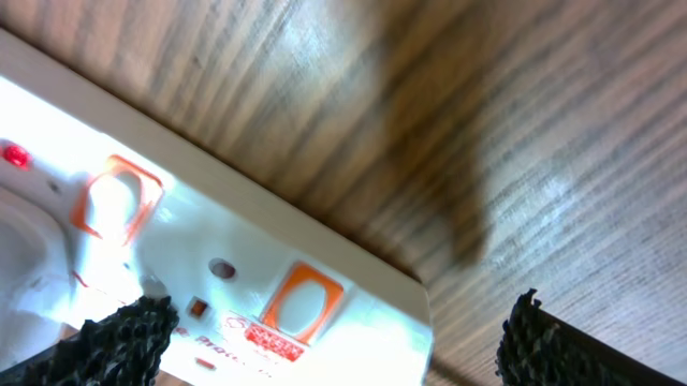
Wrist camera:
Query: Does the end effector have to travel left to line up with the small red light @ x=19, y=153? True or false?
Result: True.
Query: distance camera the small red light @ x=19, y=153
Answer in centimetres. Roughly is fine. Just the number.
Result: 8
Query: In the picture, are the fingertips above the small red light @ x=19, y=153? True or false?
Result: False.
